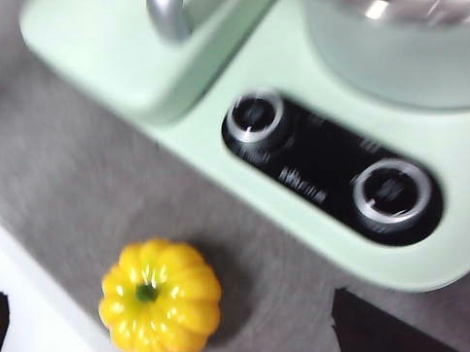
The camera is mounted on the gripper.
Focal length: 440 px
Would a gripper moving from the yellow pumpkin to the lid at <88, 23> need to go rightward in the frame?
(A) no
(B) yes
-> A
Which sideways nudge to the yellow pumpkin is the risky one with the lid nearby, left or right from the camera's view?
(A) right
(B) left
-> B
Imagine arms parked at each side of the frame. Which arm, left or right, would need to stretch less to reach the pot at <392, 28>?
(A) left
(B) right
-> B
If pixel rows were numbered from the bottom of the photo upward, which of the yellow pumpkin or the lid would sit on a higher-numbered row?
(A) the yellow pumpkin
(B) the lid
-> B
If you slide a sheet of paper up over the printed photo from its bottom edge, which of the lid or the yellow pumpkin gets hidden first?
(A) the yellow pumpkin
(B) the lid
-> A
